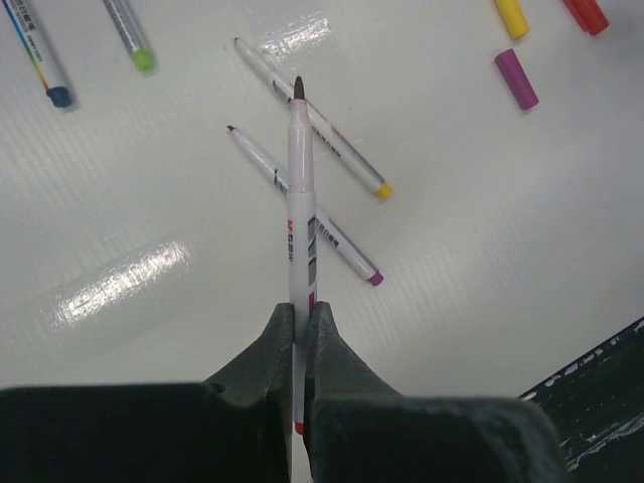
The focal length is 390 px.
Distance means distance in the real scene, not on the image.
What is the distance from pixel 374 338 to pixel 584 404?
17.5cm

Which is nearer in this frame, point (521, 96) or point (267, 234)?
point (267, 234)

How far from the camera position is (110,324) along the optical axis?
0.738 ft

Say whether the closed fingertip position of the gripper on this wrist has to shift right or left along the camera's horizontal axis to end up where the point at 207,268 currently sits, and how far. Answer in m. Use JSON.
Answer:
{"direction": "left", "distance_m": 0.063}

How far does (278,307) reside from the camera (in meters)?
0.139

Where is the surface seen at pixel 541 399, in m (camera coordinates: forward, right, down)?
(0.283, 0.157, 0.113)

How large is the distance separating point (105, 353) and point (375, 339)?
16.4 centimetres

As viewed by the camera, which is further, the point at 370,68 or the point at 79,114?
the point at 370,68

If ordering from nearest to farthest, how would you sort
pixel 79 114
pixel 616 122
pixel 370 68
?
pixel 79 114 < pixel 370 68 < pixel 616 122

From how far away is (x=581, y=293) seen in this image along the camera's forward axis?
0.286 meters

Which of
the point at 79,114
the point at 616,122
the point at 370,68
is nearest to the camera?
the point at 79,114

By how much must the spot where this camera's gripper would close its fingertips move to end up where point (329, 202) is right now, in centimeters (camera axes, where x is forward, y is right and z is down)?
(9.8, 1.0, -5.1)

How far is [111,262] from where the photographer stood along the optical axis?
8.79 inches

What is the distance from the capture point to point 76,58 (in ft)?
0.704

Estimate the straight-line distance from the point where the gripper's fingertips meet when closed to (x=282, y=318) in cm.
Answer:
2.5

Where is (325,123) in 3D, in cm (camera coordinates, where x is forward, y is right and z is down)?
(23.6, -0.1, -7.3)

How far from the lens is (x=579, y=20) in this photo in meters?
0.271

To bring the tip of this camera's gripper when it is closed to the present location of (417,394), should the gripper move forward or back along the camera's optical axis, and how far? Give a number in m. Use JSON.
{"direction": "back", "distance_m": 0.114}

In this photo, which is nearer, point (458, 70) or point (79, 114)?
point (79, 114)

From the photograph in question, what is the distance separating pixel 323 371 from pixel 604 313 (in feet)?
0.974

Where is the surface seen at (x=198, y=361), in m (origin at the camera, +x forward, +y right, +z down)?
(0.236, -0.078, 0.071)

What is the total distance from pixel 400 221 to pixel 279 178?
8.3 cm

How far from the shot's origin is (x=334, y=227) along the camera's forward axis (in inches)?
9.71

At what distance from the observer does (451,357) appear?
0.880ft

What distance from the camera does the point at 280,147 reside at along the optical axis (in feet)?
0.782

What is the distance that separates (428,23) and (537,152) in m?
0.116

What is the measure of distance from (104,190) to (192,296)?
0.078 meters
